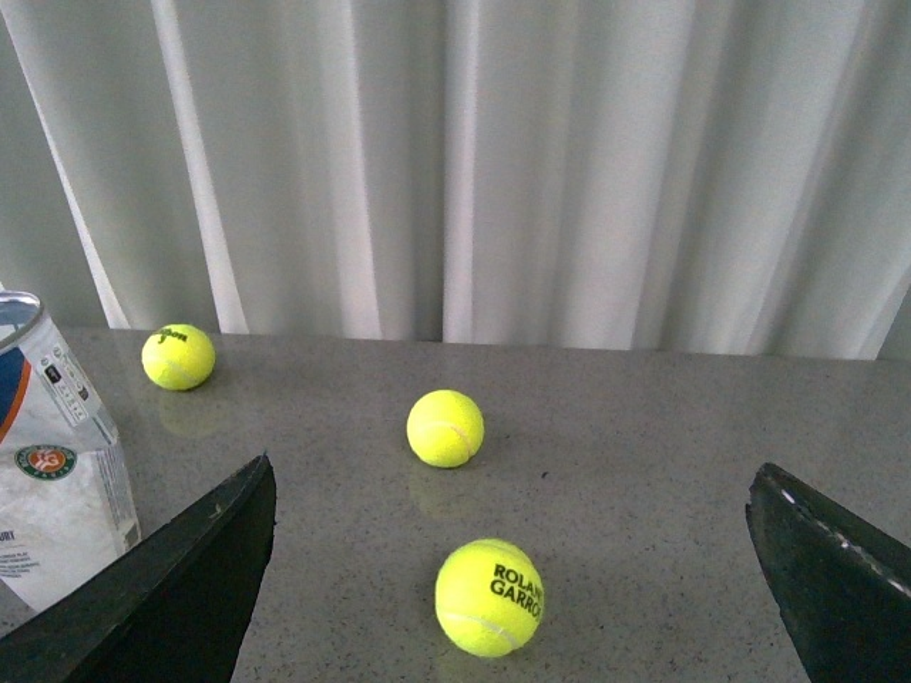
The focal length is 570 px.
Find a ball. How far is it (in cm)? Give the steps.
Position in the image: (488, 582)
Edge pixels: (463, 546), (514, 649)
Size in the image = √((514 − 463)² + (649 − 546)²) = 115 px
Actual size ≈ 6.6 cm
Depth = focal length × actual size ÷ size in the image = 570 × 6.6 ÷ 115 = 32.7 cm
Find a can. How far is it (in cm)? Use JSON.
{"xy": [67, 511], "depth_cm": 32.0}
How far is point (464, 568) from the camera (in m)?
0.347
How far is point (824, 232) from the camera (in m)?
0.665
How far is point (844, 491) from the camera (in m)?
0.503
